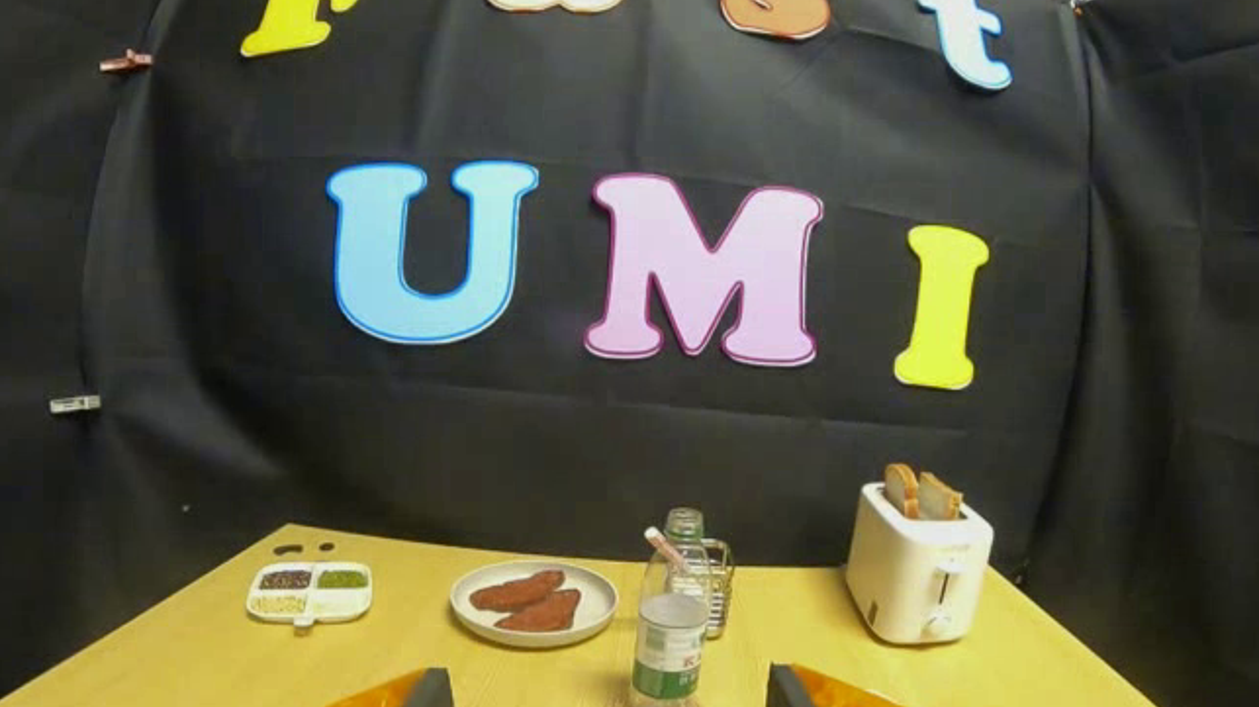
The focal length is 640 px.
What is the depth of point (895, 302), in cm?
91.8
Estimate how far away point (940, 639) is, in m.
0.626
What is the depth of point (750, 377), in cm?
91.4
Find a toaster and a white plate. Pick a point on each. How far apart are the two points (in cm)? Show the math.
Toaster: at (915, 565), depth ≈ 62.1 cm
White plate: at (490, 574), depth ≈ 78.8 cm
Offset in the image plane ≈ 48.6 cm
Depth offset = 78.8 − 62.1 = 16.7 cm
Distance = √(offset in the image plane² + depth offset²) = √(48.6² + 16.7²) = 51.4 cm
